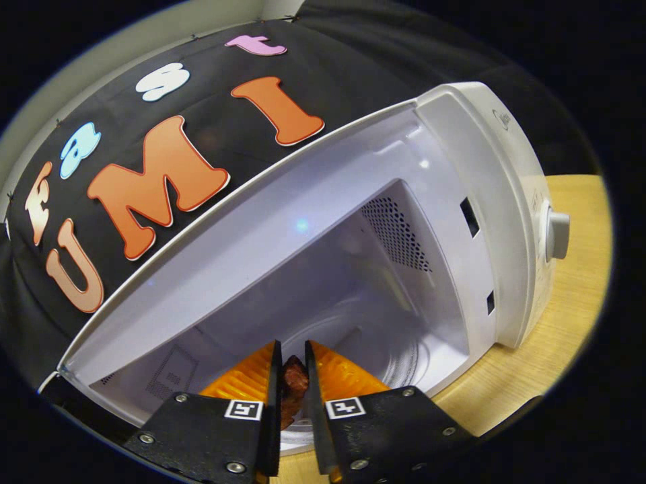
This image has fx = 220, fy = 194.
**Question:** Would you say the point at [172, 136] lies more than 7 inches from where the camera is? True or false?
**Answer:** true

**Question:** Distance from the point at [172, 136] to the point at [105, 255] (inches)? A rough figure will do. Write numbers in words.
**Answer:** fifteen inches

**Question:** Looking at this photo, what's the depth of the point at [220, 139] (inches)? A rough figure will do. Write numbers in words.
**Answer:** sixteen inches

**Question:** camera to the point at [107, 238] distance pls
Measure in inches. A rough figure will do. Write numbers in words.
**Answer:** thirteen inches

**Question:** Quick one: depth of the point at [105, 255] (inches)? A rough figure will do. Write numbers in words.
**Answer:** thirteen inches

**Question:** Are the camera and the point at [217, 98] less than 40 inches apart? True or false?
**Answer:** true

